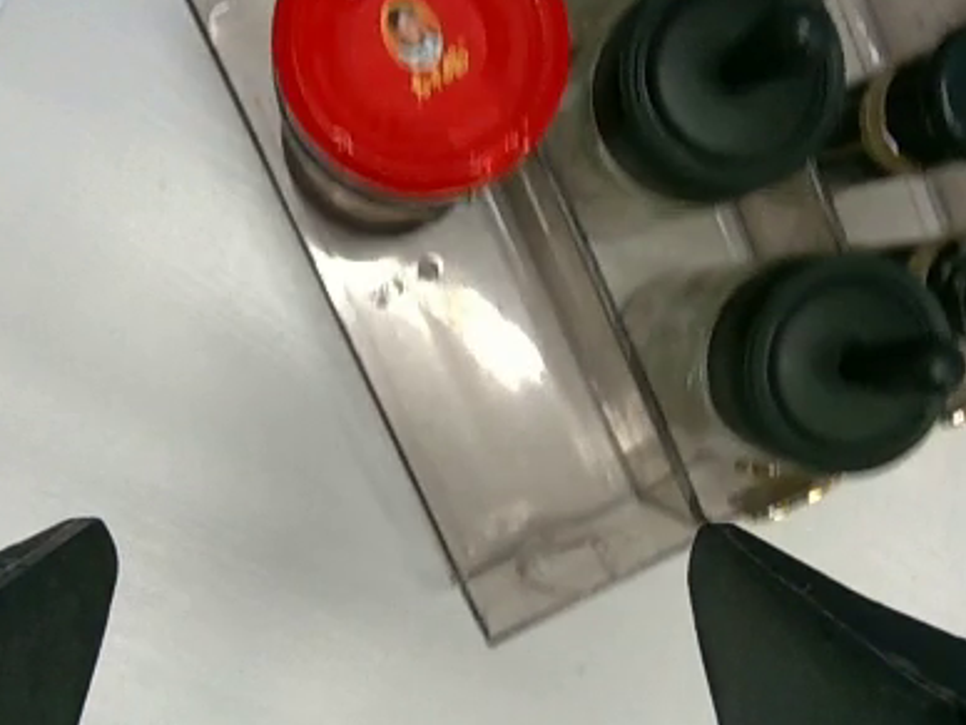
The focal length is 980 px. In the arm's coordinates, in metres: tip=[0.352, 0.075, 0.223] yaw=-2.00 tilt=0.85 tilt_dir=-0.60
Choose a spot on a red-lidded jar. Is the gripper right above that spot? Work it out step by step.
Red-lidded jar: at (419, 8)
Where the gripper would land: (318, 444)
Error right in the picture ≈ 0.013 m
Error up in the picture ≈ 0.104 m
Picture right, in the arm's axes = (cos(yaw), sin(yaw)) = (cos(-2.00), sin(-2.00)) = (-0.416, -0.909)
Picture up, in the arm's axes = (-sin(yaw), cos(yaw)) = (0.909, -0.416)
Move = error right * picture right + error up * picture up = 0.013 * (-0.416, -0.909) + 0.104 * (0.909, -0.416) = (0.089, -0.055) m
Target = tip + move = (0.352, 0.075) + (0.089, -0.055) = (0.441, 0.020) m
Length of the move = sqrt(0.089^2 + (-0.055)^2) = 0.105 m
Lined up (within 0.02 m)? 0.105 >= 0.02, so no
